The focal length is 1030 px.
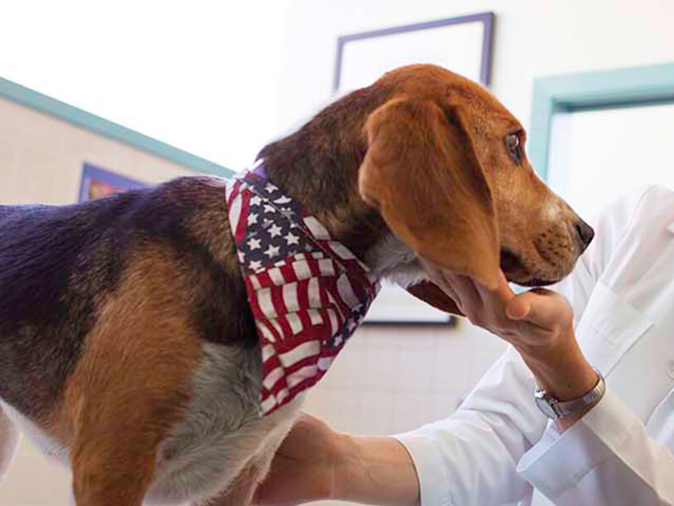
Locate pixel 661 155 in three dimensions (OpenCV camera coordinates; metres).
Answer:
(1.20, -0.36, 3.75)

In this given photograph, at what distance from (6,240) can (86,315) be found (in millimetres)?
194

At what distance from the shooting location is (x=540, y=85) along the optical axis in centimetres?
392

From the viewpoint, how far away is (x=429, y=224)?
2.91 ft

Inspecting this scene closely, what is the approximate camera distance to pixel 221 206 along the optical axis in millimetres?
1046

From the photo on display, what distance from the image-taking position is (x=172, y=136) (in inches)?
146

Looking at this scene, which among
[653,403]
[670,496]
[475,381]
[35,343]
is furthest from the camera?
[475,381]

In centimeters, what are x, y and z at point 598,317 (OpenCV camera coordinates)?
(43, 11, 168)

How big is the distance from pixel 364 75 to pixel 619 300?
278 centimetres

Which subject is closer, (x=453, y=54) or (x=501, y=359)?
(x=501, y=359)

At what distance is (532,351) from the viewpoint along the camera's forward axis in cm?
115

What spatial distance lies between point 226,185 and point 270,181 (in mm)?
89

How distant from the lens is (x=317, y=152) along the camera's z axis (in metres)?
1.03

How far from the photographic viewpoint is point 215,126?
402cm

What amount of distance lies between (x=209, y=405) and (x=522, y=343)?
365mm

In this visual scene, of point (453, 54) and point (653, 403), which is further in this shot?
point (453, 54)

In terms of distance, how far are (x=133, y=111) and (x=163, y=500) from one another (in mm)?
2640

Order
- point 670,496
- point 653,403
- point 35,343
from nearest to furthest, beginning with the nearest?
point 35,343 < point 670,496 < point 653,403

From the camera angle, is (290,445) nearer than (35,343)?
No

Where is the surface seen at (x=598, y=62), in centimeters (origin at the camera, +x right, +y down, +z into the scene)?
(99, -72, 385)

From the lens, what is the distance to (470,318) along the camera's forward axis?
106 centimetres

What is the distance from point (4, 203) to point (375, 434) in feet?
6.18

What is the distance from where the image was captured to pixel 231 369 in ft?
3.18
